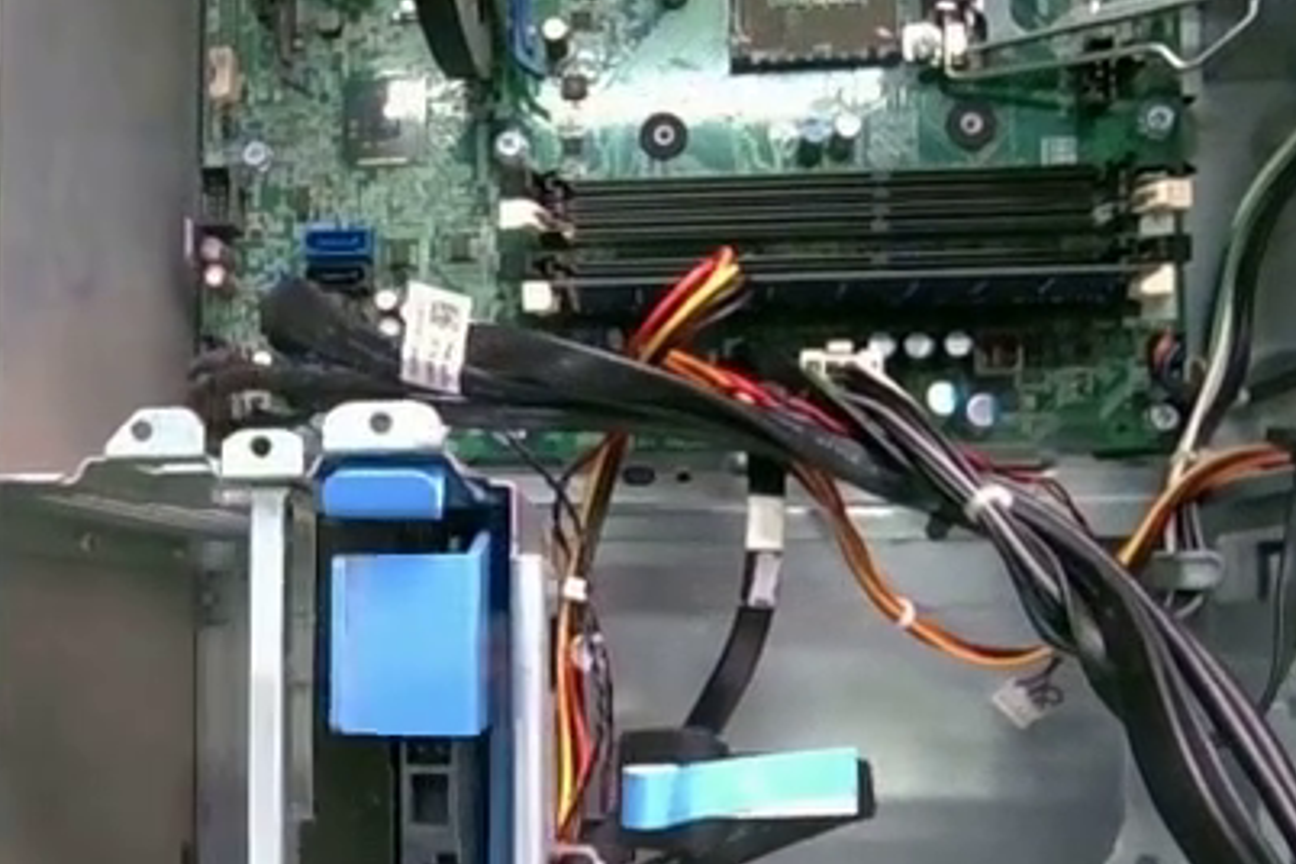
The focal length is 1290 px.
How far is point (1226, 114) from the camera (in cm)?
31.3
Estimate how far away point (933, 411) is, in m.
0.307
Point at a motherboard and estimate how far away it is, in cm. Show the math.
Position in the image: (540, 56)
Edge pixels: (204, 107), (1184, 133)
Span in the image = √((1184 - 204)² + (133 - 107)²) = 980 px
Real span ≈ 24.3 cm
Depth = focal length × real span / span in the image = 1290 × 24.3 / 980 = 32.0 cm
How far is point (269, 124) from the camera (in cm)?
33.2
